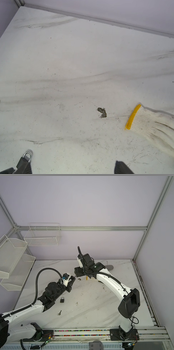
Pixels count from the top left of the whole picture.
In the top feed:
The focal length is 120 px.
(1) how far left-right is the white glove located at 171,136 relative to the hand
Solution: 8.9 inches right.
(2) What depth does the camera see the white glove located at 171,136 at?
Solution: 10.7 inches.
